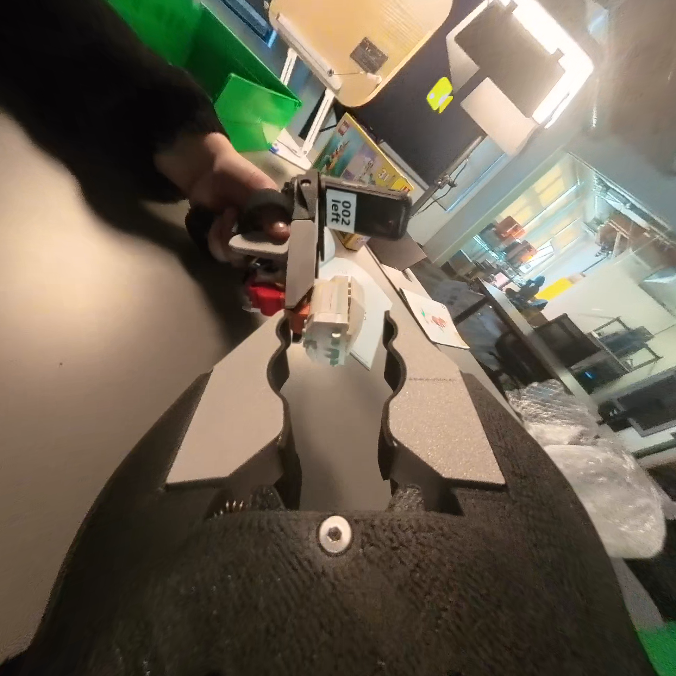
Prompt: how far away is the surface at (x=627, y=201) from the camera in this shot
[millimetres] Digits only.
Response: 4423

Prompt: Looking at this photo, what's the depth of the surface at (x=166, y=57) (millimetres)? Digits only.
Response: 466

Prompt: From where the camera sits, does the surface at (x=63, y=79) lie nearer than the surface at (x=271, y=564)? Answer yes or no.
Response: no

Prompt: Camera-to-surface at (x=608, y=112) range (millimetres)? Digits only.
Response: 3558

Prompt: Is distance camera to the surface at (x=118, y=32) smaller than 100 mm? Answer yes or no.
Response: no

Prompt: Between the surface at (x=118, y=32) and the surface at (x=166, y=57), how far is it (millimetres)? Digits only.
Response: 354

